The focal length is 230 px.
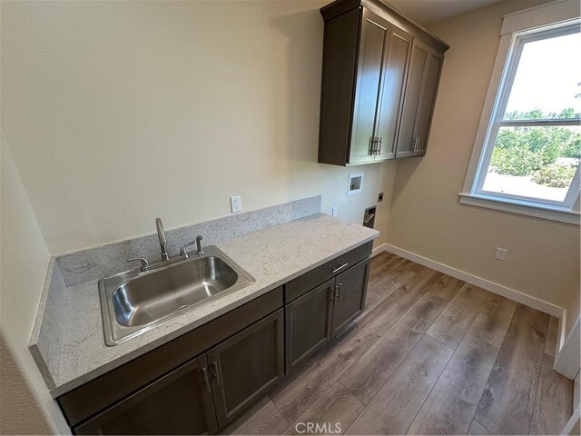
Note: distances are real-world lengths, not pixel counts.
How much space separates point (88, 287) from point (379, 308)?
210cm

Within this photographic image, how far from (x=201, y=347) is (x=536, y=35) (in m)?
3.11

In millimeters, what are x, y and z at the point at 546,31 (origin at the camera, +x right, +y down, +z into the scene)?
(1943, -1418, 1763)

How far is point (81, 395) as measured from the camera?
72cm

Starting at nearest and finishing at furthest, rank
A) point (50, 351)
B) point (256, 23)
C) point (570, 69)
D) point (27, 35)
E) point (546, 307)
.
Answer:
point (50, 351) → point (27, 35) → point (256, 23) → point (570, 69) → point (546, 307)

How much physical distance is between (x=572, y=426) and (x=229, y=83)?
7.71ft

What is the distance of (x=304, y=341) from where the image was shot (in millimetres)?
1443

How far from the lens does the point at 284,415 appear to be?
1.32 meters

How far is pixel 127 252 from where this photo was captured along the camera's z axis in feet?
3.94

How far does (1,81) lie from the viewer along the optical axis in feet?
2.67

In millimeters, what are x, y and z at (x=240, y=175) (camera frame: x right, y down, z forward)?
(-330, -276, 1517)

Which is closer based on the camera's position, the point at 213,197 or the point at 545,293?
the point at 213,197

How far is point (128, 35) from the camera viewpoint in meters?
1.01

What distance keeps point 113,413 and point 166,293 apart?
1.77ft

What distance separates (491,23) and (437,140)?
0.95 metres

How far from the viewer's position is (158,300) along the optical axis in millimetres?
1237

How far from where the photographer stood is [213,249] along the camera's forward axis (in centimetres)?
142

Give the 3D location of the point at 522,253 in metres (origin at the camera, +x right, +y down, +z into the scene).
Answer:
(2.11, 0.33, 2.11)

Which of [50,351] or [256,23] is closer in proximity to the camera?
[50,351]

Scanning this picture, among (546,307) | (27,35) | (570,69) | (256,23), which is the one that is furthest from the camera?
(546,307)

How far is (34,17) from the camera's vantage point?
837mm

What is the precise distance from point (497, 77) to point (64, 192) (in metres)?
3.08

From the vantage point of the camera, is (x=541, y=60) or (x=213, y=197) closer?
(x=213, y=197)
